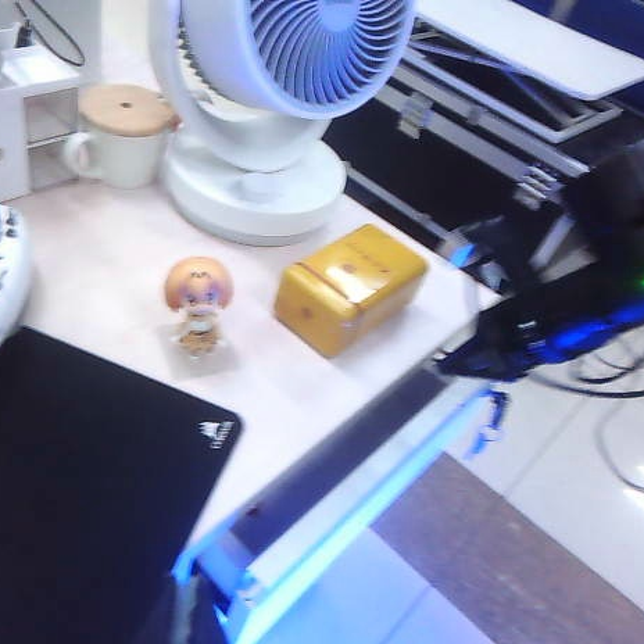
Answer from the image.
At full length, the yellow box measures close to 5.6in.
